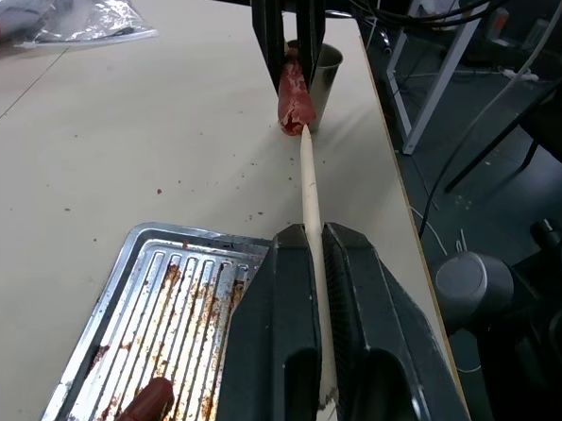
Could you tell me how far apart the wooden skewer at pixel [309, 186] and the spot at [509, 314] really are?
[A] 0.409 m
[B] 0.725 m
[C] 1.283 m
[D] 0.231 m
A
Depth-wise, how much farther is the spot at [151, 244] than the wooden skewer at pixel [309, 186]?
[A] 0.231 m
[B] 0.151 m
B
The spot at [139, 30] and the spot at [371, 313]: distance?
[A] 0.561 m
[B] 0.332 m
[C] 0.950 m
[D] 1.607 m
A
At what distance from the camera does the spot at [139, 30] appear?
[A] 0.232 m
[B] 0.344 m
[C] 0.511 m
C
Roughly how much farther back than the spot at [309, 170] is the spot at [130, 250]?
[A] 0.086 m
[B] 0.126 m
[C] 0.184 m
B
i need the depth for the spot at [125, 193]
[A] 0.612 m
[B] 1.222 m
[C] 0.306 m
C
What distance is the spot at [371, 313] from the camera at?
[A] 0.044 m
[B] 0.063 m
B
